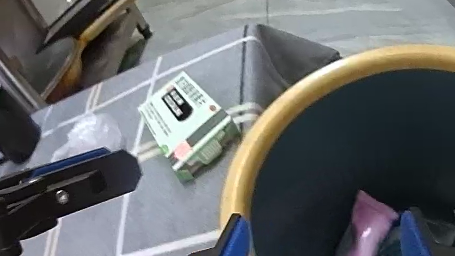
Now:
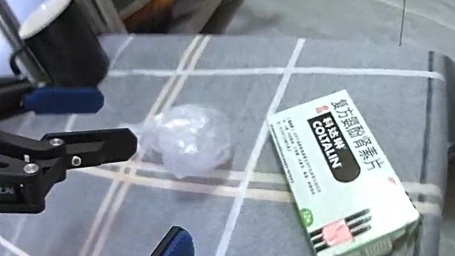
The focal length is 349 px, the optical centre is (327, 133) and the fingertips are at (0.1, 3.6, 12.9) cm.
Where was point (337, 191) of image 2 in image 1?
[180, 127]
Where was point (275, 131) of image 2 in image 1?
[144, 114]
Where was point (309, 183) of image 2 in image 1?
[164, 130]
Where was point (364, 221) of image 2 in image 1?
[198, 136]
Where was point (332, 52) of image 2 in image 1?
[180, 56]
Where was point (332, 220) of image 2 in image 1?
[179, 144]
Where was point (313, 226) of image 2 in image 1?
[169, 153]
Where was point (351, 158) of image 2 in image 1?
[188, 106]
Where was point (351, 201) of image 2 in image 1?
[189, 128]
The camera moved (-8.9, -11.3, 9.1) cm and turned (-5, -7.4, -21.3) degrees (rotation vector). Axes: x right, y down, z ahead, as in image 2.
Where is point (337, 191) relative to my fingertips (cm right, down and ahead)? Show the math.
Match in image 1: (180, 127)
Lens distortion: large, but it has little effect on this depth
With the camera's turn undone = (180, 127) rotated by (5, 7.4, 21.3) degrees = (245, 55)
Parallax in y = 55 - 191 = -136 px
Pixels from centre = 55 - 133 = -78 px
Depth = (focal length · move down - pixels from centre · move ahead) / parallax = (349 · (-11.3) - (-78) · 9.1) / (-136) = (-3943.7 - (-709.8)) / (-136) = -3233.9 / (-136) = 23.8 cm
Right of the camera = (x - centre x) · depth / focal length = (337 - 327) · 23.8 / 349 = 0.7 cm
Down from the camera = (y - centre y) · depth / focal length = (191 - 133) · 23.8 / 349 = 4.0 cm
From the fingertips = (right, down, depth) - fingertips = (0.7, 4.0, 23.8) - (0.1, 3.6, 12.9) = (0.6, 0.4, 10.9) cm
Between the fingers? no
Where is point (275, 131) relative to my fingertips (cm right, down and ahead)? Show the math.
Match in image 1: (144, 114)
Lens distortion: too large to triangulate
Estimated depth ≈ 26.5 cm
Right of the camera = (x - centre x) · depth / focal length = (275 - 327) · 26.5 / 349 = -3.9 cm
Down from the camera = (y - centre y) · depth / focal length = (131 - 133) · 26.5 / 349 = -0.2 cm
From the fingertips = (right, down, depth) - fingertips = (-3.9, -0.2, 26.5) - (0.1, 3.6, 12.9) = (-4.0, -3.8, 13.6) cm
Between the fingers? no
